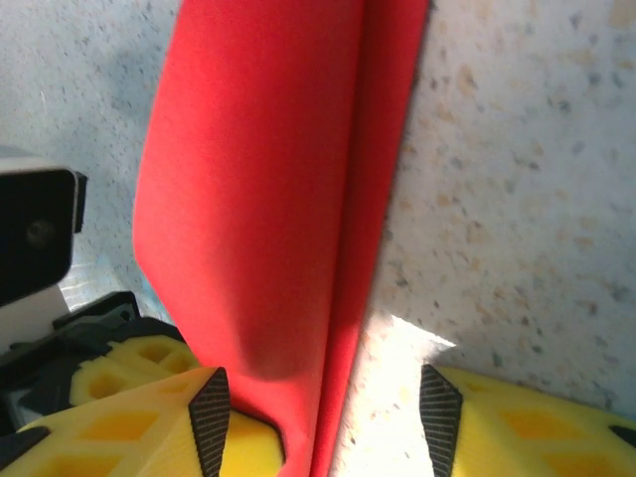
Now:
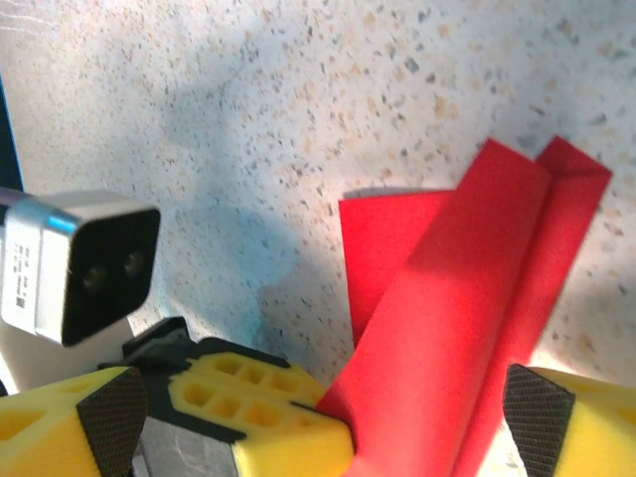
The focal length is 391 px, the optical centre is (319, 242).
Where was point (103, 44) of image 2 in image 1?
out of view
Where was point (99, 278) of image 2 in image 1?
moved
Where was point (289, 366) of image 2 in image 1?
moved
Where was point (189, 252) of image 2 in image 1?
[111, 144]
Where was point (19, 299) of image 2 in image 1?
out of view
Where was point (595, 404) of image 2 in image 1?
on the gripper
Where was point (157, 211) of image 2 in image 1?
moved
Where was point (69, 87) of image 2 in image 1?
out of view
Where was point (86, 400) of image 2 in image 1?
on the gripper
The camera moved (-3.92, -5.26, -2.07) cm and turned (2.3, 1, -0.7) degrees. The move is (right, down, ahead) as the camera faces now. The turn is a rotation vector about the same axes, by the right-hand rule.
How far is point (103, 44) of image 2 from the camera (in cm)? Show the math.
Same point in image 1: out of view, so can't triangulate
Depth ≈ 26.2 cm
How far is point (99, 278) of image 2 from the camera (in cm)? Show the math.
Same point in image 1: it moved, so can't triangulate
Depth ≈ 12.6 cm
